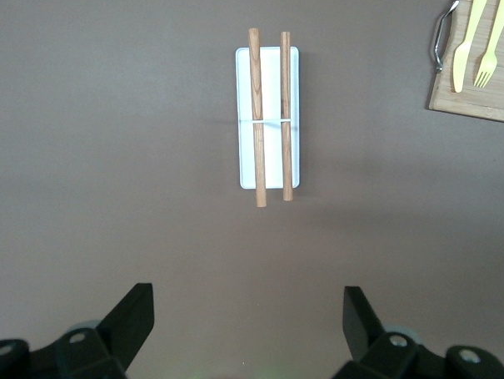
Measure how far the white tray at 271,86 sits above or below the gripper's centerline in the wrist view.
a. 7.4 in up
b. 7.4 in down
a

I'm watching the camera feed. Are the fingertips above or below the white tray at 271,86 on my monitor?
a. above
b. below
b

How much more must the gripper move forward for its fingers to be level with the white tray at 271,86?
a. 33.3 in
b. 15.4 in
b

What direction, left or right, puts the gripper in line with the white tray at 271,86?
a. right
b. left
a

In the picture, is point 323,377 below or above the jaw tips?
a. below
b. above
a

